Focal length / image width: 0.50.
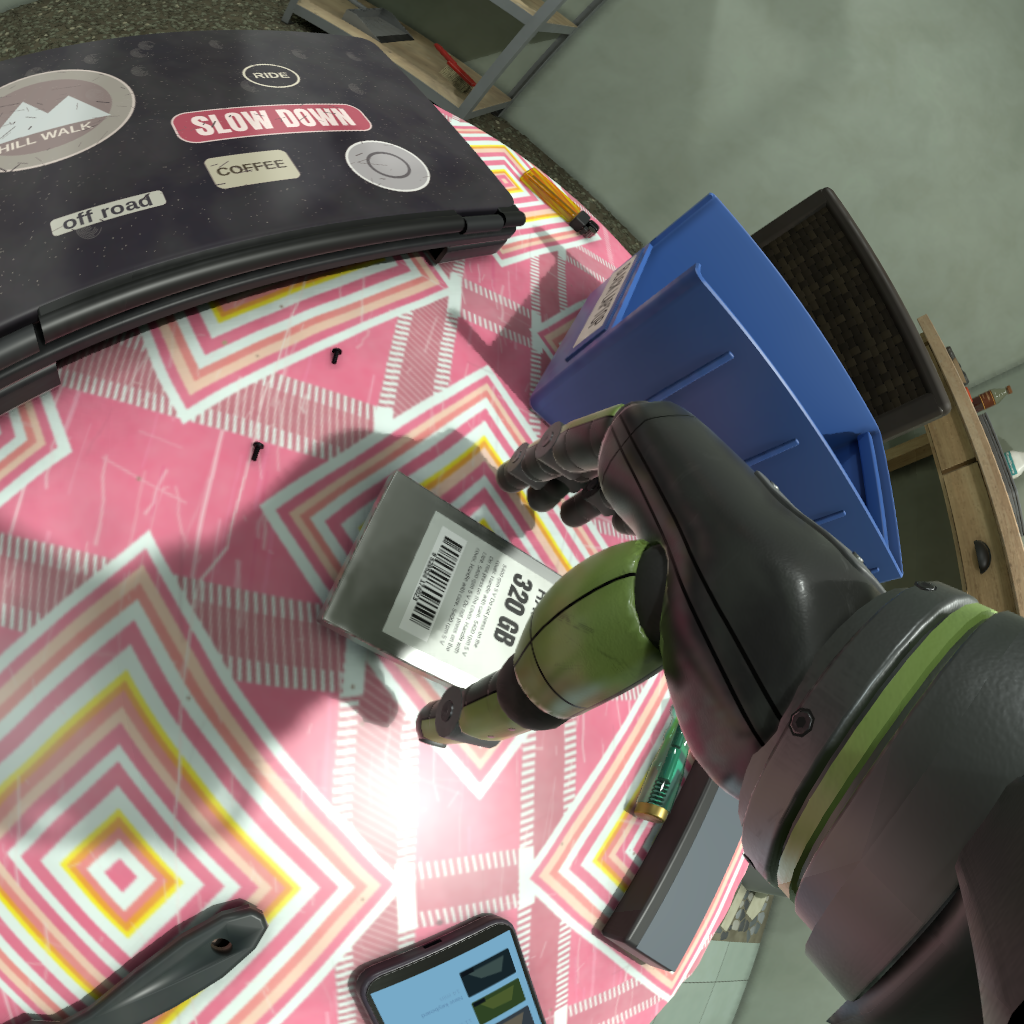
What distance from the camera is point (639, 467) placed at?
4.54 inches

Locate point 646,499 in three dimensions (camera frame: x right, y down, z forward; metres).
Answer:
(0.029, -0.003, 0.108)

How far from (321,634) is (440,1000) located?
16.1 cm

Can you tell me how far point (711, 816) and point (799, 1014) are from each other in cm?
160.0

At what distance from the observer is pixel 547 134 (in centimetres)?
171.3

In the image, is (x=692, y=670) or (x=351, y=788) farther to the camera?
(x=351, y=788)

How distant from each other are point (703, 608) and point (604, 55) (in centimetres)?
217.8

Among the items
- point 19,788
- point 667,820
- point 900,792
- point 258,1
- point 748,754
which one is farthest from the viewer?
point 258,1

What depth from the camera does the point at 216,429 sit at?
179 millimetres

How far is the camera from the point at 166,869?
0.116m

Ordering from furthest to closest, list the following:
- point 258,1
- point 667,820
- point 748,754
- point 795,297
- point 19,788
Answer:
point 258,1 > point 795,297 > point 667,820 > point 19,788 > point 748,754

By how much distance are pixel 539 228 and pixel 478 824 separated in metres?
0.393

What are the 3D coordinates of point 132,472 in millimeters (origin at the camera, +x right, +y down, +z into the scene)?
(-140, -15, 154)

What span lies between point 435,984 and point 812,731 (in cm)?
19.3

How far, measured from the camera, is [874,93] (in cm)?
106.8

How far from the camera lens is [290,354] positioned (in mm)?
208

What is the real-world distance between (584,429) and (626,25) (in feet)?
6.877

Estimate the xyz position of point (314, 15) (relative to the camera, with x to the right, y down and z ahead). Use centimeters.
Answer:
(-71.3, -179.3, 114.3)

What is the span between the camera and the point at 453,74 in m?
1.385

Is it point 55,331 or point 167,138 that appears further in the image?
point 167,138

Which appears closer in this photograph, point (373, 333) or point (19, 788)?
point (19, 788)

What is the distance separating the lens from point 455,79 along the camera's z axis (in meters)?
1.427

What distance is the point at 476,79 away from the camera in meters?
1.532
